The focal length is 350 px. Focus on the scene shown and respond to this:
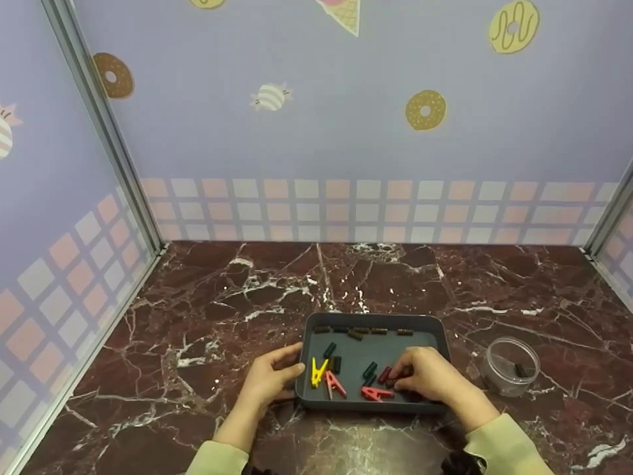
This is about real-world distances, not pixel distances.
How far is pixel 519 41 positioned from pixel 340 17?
0.35 m

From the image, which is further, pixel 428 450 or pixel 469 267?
pixel 469 267

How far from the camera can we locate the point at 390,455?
1.699 feet

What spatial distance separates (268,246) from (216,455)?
547 mm

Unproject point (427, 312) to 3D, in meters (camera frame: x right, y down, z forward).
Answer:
(0.243, 0.164, 0.738)

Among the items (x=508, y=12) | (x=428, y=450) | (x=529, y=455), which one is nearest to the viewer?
(x=529, y=455)

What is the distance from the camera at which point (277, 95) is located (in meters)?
0.75

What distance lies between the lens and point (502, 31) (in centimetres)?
64.9

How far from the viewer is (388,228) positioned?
3.058ft

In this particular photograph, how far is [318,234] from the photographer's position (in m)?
0.96

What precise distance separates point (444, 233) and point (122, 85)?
837 mm

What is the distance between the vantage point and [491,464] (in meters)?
0.43

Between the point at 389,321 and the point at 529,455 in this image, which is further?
the point at 389,321

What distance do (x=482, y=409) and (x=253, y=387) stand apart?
33.6 cm

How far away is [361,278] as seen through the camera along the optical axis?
0.83m

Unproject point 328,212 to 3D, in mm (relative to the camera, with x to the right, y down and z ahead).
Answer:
(33, -67, 920)

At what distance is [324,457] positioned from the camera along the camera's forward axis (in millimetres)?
523

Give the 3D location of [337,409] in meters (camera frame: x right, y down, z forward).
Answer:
(0.036, 0.290, 0.578)

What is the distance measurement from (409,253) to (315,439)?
20.07 inches

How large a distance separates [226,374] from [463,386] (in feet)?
1.35

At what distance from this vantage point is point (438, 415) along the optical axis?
56.1 cm

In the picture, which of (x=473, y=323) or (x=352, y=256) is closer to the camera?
(x=473, y=323)

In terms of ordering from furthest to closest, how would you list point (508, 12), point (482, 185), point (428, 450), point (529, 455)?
point (482, 185) → point (508, 12) → point (428, 450) → point (529, 455)
